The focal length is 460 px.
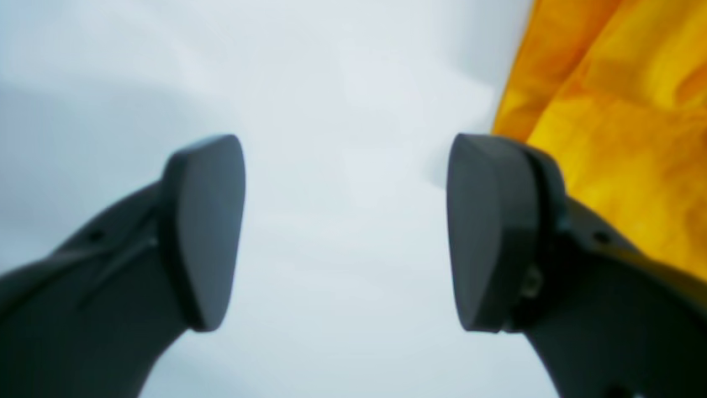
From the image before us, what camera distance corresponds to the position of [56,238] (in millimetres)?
215

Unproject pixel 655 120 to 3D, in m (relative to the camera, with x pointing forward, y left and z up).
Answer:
(0.164, -0.110, 0.029)

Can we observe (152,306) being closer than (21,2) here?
Yes

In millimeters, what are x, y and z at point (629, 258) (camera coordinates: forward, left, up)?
(68, -42, -9)

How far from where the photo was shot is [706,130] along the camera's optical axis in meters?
0.162

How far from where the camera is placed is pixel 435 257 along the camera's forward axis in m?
0.186

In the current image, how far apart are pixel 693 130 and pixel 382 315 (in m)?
0.136

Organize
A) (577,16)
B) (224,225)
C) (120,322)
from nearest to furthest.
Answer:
(120,322) < (224,225) < (577,16)

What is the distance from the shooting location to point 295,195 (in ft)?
0.641

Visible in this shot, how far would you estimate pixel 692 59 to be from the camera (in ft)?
0.450

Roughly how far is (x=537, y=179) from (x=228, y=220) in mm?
67

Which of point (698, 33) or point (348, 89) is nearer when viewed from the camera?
point (698, 33)

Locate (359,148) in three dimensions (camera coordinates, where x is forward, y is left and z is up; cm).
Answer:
(18.9, -0.2, 2.1)

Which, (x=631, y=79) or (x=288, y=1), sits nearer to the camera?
(x=631, y=79)

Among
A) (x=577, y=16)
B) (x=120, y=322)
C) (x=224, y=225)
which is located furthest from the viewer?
(x=577, y=16)

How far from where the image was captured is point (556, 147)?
169mm

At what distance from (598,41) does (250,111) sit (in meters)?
0.136

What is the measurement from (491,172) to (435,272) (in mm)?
110

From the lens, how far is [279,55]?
19.3 cm

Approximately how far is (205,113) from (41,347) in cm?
15.3

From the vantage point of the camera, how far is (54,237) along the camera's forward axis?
21.5cm

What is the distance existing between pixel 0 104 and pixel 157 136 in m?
0.081

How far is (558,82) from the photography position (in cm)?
17.2
